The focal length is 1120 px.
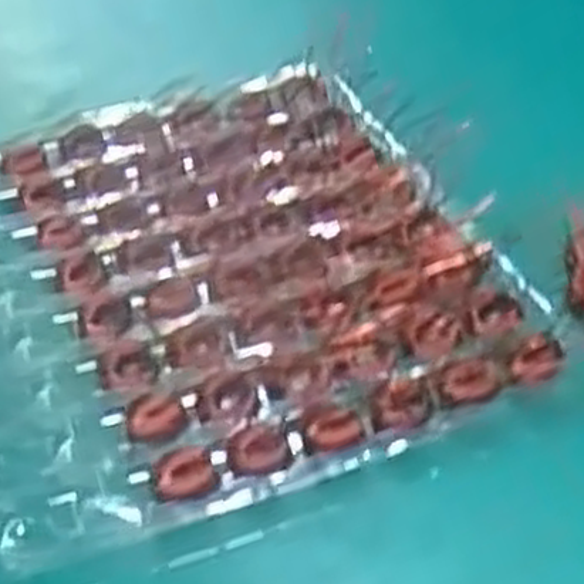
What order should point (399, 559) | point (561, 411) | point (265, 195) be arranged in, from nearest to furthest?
point (399, 559) → point (561, 411) → point (265, 195)

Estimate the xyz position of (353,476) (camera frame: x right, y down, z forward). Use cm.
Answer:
(2.5, 7.6, 46.1)

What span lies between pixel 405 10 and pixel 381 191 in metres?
0.40

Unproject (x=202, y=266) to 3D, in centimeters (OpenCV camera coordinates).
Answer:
(-4.4, -1.2, 54.4)

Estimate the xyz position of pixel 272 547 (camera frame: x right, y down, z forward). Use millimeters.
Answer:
(-8, 103, 444)

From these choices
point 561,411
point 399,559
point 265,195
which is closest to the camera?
point 399,559

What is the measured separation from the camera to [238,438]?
1.514 feet

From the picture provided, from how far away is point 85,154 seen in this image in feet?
1.99

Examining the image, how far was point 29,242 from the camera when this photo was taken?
55.7cm

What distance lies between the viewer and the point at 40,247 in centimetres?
55.2

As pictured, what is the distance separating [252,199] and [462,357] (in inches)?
5.89

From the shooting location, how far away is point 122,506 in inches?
17.43

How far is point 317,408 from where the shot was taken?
477 millimetres

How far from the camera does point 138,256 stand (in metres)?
0.55

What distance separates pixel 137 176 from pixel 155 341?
12.4cm

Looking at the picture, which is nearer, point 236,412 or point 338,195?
point 236,412

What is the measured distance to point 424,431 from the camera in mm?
480

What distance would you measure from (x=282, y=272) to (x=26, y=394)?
0.14 meters

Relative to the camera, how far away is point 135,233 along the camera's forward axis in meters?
0.56

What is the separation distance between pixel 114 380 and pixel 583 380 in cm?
20.8

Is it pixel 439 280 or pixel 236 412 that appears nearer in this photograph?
pixel 236 412

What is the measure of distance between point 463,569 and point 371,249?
170mm
